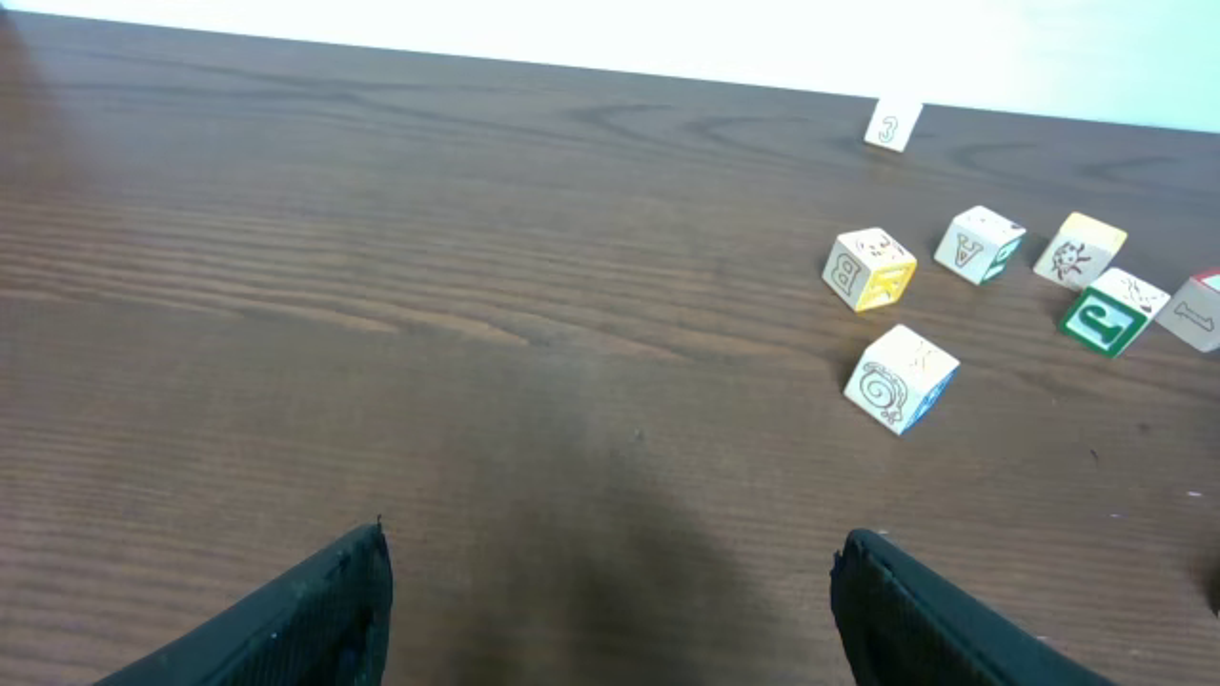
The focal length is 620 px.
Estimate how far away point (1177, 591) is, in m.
0.225
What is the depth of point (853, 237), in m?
0.324
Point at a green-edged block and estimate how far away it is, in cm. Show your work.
Location: (1102, 322)
Edges: (1088, 347), (1118, 301)
Size in pixels = √((1118 - 1088)² + (347 - 301)²) = 55 px
True size ≈ 2.7 cm
Distance from the camera = focal length · true size / size in pixels = 620 · 2.7 / 55 = 30.4 cm
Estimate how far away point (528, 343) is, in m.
0.290
